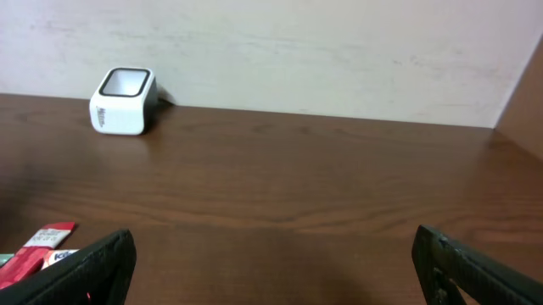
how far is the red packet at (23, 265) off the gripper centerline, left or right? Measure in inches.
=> Estimate: 8.8 inches left.
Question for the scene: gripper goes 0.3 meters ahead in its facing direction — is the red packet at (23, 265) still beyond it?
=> No.
